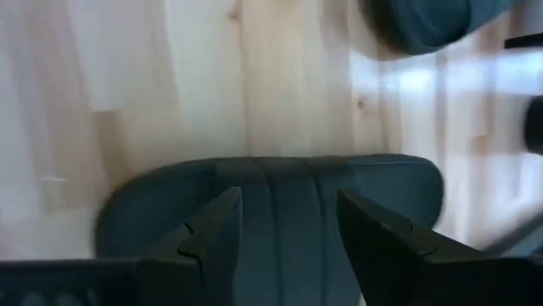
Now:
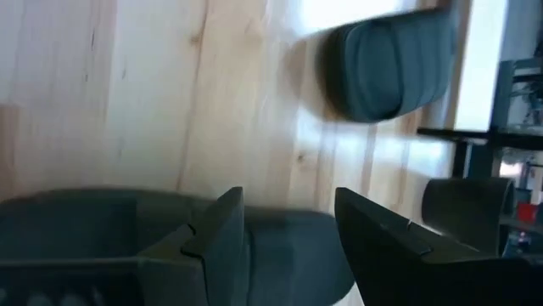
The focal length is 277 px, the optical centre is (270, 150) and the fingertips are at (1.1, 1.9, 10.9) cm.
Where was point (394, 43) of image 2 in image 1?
out of view
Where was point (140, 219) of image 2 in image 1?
[218, 181]
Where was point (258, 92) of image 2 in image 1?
[304, 48]
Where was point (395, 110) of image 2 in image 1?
[464, 28]
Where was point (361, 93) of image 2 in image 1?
[419, 18]
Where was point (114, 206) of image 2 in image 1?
[200, 173]
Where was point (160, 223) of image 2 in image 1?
[235, 182]
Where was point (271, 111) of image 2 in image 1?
[322, 64]
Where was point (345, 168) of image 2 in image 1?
[414, 105]
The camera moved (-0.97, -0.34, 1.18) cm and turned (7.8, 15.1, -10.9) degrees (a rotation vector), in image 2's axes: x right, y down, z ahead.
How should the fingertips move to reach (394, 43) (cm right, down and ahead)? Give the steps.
Same point in image 1: out of view, so can't triangulate
Depth by eye ≈ 23.4 cm
Right of the camera = (x - centre x) · depth / focal length = (394 - 270) · 23.4 / 277 = 10.5 cm
Down from the camera = (y - centre y) · depth / focal length = (43 - 150) · 23.4 / 277 = -9.0 cm
From the fingertips = (right, down, depth) - fingertips = (10.5, -9.0, 23.4) - (1.1, 1.9, 10.9) = (9.4, -10.9, 12.5) cm
Between the fingers? no
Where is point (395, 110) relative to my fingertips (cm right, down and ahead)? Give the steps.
Same point in image 1: (464, 28)
Lens distortion: small, but the point shifts too little to triangulate reliably
Depth by eye ≈ 25.5 cm
Right of the camera ≈ 11.7 cm
Down from the camera ≈ -3.7 cm
From the fingertips = (right, down, depth) - fingertips = (11.7, -3.7, 25.5) - (1.1, 1.9, 10.9) = (10.6, -5.6, 14.6) cm
Between the fingers? no
